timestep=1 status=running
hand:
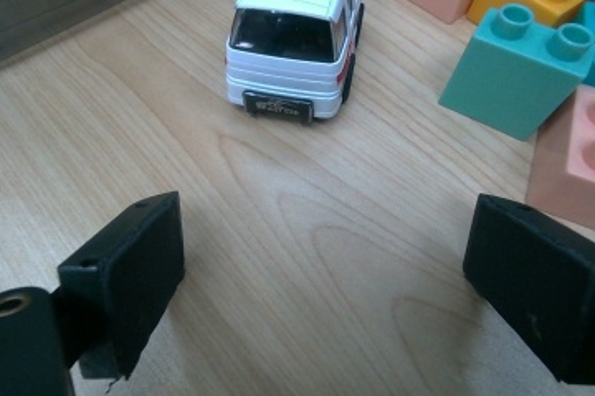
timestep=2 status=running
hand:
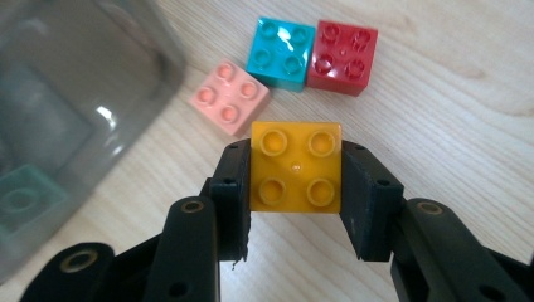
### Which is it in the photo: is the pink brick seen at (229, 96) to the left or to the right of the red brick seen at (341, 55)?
left

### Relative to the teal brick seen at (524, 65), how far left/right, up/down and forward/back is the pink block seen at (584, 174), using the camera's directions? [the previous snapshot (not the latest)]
right by 0.4 in; down by 1.3 in; back by 0.3 in

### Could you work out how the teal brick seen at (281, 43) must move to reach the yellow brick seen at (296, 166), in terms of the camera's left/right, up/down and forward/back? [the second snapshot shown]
right by 0.1 in; down by 2.5 in; back by 1.6 in

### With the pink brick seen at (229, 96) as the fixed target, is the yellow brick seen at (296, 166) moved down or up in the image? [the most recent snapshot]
up

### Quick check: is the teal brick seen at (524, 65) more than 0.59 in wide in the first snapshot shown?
yep

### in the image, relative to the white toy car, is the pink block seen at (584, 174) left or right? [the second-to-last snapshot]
right

